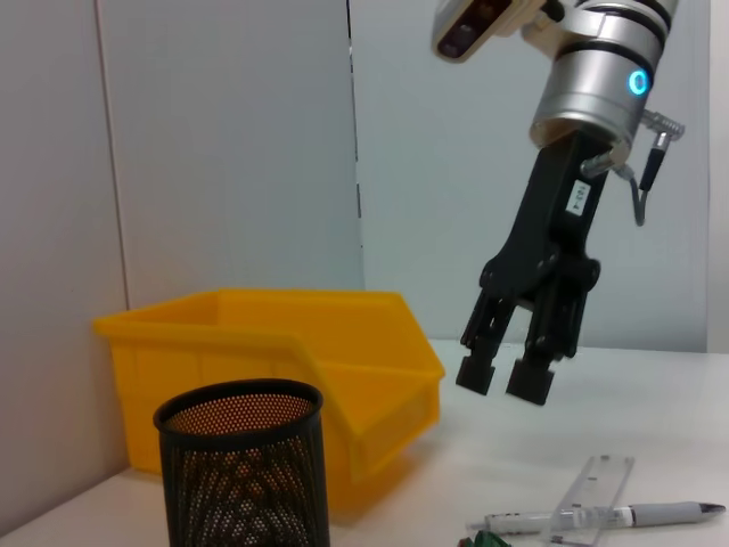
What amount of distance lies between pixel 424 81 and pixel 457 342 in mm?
320

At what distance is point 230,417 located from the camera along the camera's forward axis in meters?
0.381

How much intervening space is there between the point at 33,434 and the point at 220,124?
1.029 ft

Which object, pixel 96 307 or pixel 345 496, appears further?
pixel 96 307

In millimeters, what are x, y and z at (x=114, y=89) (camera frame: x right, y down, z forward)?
(-183, -142, 530)

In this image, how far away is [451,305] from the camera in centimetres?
86.4

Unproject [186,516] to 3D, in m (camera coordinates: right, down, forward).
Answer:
(-0.078, 0.110, 0.321)

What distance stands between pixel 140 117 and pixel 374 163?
1.245 ft

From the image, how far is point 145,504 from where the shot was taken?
0.475 m

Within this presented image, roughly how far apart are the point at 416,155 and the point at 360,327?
0.371 metres

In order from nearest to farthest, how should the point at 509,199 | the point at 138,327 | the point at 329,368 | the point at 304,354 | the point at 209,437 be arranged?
the point at 209,437
the point at 304,354
the point at 138,327
the point at 329,368
the point at 509,199

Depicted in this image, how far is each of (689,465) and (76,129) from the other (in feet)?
1.596

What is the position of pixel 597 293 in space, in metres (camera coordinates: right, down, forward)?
(0.272, 0.019, 0.788)

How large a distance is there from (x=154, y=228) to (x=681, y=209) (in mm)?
539

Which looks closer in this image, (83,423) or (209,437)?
(209,437)

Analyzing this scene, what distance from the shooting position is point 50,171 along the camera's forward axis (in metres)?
0.481

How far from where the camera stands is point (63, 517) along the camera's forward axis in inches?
18.20

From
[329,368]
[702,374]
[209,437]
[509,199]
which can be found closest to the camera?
[209,437]

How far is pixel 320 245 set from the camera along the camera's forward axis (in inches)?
31.79

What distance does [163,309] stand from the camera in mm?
553

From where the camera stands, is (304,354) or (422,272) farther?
(422,272)

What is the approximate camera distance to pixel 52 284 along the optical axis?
483mm

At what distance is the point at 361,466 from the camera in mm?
419
